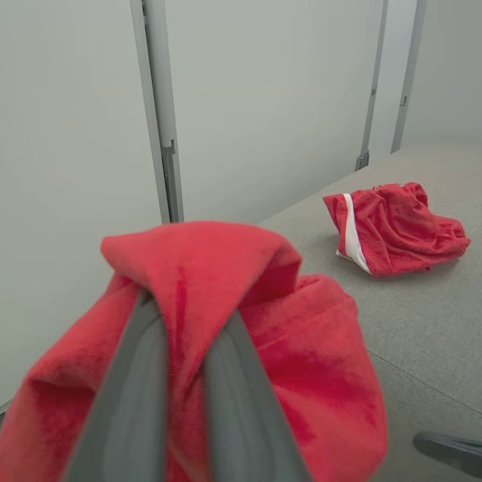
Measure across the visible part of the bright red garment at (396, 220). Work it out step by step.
Physical size ~ 12.3 cm
Edge pixels: (389, 184), (407, 271)
Size in pixels = sqrt((407 - 389)**2 + (271 - 184)**2) = 89 px
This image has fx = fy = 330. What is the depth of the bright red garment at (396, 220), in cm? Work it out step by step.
Depth = focal length * physical size / size in pixels = 330 * 12.3 / 89 = 45.6 cm
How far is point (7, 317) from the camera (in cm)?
63.4
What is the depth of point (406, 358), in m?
0.379
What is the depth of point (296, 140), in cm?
112.2
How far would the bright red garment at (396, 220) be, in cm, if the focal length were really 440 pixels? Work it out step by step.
Depth = focal length * physical size / size in pixels = 440 * 12.3 / 89 = 60.8 cm
